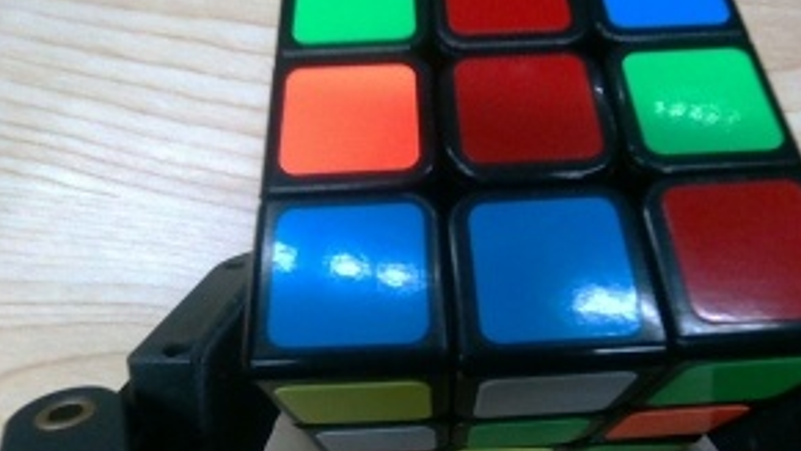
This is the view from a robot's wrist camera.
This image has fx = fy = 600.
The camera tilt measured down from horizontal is 59 deg.
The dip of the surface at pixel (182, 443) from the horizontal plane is 44 deg.
